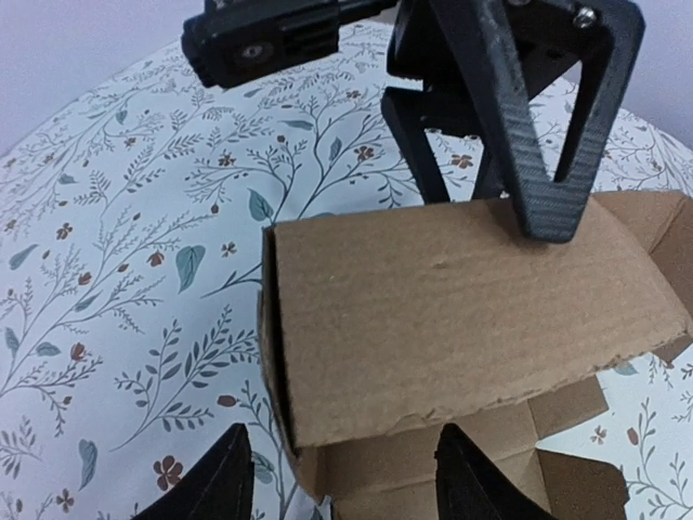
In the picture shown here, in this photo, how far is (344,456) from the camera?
5.90 inches

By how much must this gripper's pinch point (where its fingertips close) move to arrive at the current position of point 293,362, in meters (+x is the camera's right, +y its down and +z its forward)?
(-0.010, -0.031, -0.022)

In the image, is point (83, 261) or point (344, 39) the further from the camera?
point (344, 39)

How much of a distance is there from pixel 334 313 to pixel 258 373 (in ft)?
0.371

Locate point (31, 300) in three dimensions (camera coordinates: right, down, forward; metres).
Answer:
(-0.218, 0.032, 0.194)

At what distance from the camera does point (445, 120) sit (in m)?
0.153

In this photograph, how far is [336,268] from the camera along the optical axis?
3.48 inches

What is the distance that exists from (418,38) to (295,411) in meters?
0.127

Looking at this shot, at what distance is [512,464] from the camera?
0.474 feet

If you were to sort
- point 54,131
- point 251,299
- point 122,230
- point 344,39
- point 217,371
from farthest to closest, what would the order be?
point 344,39 > point 54,131 > point 122,230 > point 251,299 > point 217,371

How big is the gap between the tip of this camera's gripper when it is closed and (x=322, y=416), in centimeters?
3.8

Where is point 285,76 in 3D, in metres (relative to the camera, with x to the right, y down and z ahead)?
(-0.060, -0.184, 0.349)

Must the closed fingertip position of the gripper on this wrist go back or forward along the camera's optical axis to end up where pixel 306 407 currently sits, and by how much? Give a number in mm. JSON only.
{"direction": "back", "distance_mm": 28}

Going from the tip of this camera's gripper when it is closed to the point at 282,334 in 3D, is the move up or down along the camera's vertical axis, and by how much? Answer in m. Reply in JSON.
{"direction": "up", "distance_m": 0.036}

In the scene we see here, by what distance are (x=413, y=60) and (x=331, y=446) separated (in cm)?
17.1

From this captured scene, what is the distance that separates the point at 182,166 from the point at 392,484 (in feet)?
0.853

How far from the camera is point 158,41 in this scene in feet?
1.383

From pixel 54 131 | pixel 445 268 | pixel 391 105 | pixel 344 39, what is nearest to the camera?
pixel 445 268

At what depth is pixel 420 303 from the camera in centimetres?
8.0

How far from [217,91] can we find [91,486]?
1.148 ft

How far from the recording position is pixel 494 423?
156 mm

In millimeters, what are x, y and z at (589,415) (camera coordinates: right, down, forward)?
(131, 86, 154)

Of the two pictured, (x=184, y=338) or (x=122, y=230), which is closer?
(x=184, y=338)

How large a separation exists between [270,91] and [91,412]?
0.307 m

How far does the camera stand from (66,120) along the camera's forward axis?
1.083 feet

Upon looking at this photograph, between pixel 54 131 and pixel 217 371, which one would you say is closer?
pixel 217 371

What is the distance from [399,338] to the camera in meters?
0.075
